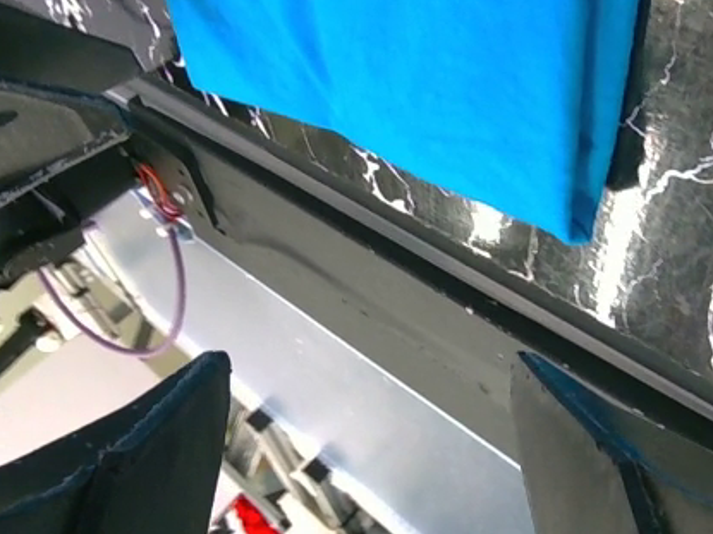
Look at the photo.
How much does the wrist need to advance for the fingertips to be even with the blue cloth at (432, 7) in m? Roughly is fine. 0.09 m.
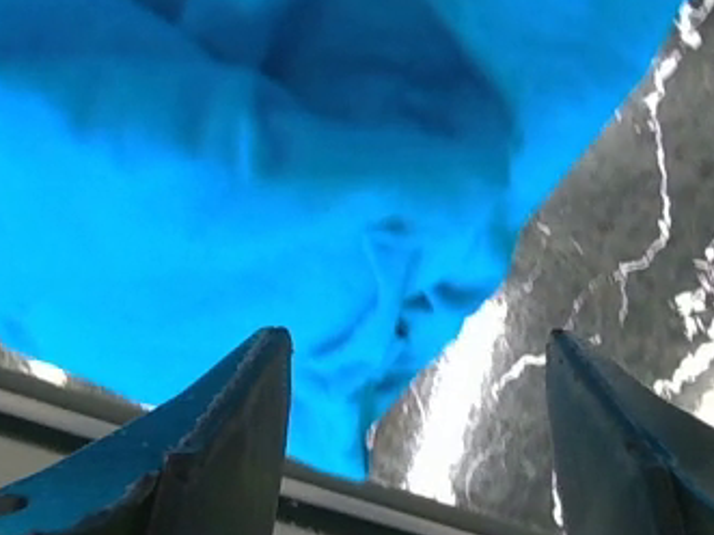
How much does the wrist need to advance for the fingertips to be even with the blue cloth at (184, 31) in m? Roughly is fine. 0.08 m.
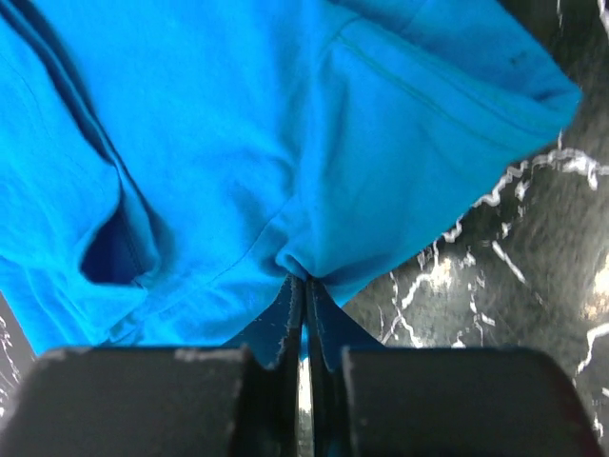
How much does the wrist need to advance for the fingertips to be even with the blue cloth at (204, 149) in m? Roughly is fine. 0.03 m.
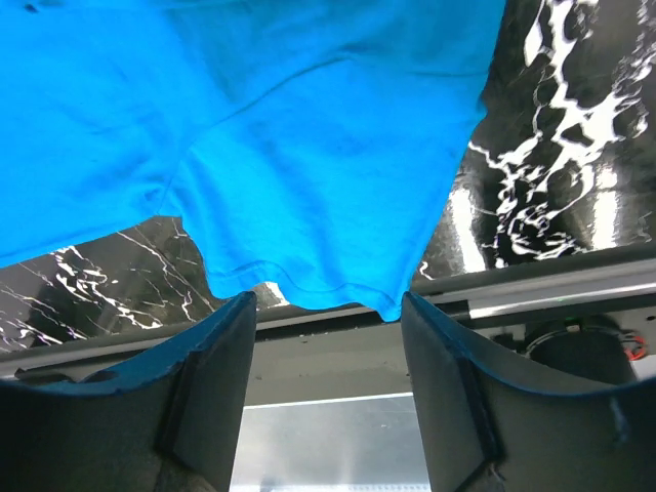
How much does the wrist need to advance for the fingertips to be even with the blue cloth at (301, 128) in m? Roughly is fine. 0.09 m.
